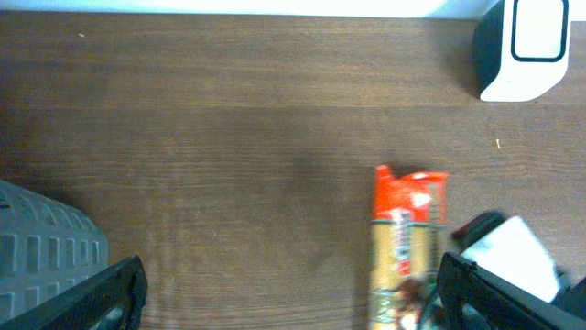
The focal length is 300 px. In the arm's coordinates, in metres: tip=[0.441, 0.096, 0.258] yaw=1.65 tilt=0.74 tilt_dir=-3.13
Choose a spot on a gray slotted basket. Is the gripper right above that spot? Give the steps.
Gray slotted basket: pixel (53, 243)
Going straight down, the gripper lands at: (279, 256)
Error right in the picture ≈ -0.180 m
Error up in the picture ≈ 0.009 m
Picture right, in the arm's axes = (cos(yaw), sin(yaw)) = (cos(1.65), sin(1.65)) = (-0.079, 0.997)
Picture up, in the arm's axes = (-sin(yaw), cos(yaw)) = (-0.997, -0.079)
Move = error right · picture right + error up · picture up = -0.180 · (-0.079, 0.997) + 0.009 · (-0.997, -0.079) = (0.005, -0.180) m
Goal = tip + move = (0.441, 0.096) + (0.005, -0.180) = (0.446, -0.084) m
Length of the move = √(0.005² + (-0.180)²) = 0.180 m
Lined up (within 0.02 m)? 0.180 ≥ 0.02, so no
